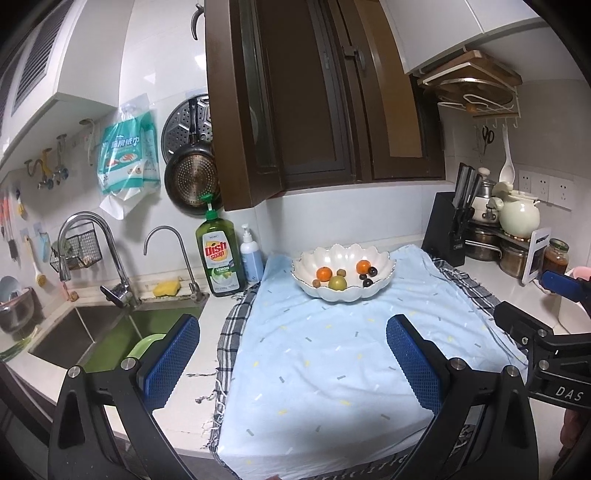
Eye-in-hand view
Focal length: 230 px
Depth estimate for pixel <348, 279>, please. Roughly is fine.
63 centimeters
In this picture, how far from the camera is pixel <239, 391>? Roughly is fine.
32 centimeters
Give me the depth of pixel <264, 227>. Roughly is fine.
71 centimeters
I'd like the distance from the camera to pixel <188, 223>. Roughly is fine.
68 centimeters
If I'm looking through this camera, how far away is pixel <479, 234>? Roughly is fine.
59 centimeters
